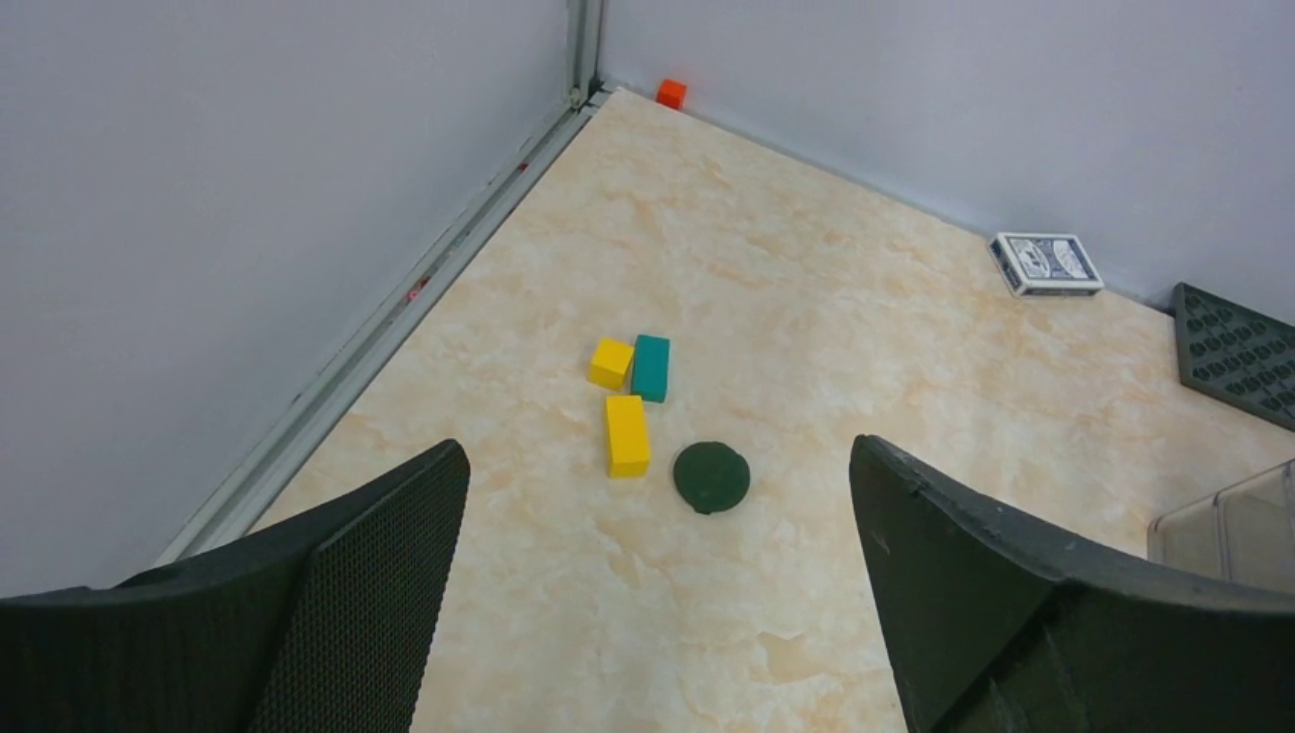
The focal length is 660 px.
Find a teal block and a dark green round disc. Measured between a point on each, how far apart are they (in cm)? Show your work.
Teal block: pixel (649, 381), depth ≈ 47.9 cm
Dark green round disc: pixel (712, 472), depth ≈ 45.2 cm
Offset across the image ≈ 7.6 cm
Depth offset = 47.9 − 45.2 = 2.7 cm
Distance = √(offset across the image² + depth offset²) = √(7.6² + 2.7²) = 8.1 cm
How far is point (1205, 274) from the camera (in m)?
0.634
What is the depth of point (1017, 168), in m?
0.627
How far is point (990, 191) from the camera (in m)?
0.654
